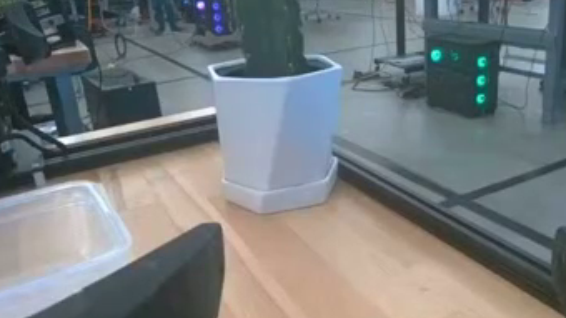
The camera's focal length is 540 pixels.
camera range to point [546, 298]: 0.38 m
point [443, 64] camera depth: 2.91 m
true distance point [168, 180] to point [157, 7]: 3.44 m
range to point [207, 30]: 3.98 m
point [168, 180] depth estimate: 0.68 m
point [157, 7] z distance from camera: 3.87 m
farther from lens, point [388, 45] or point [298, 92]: point [388, 45]
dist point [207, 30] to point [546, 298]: 3.81 m
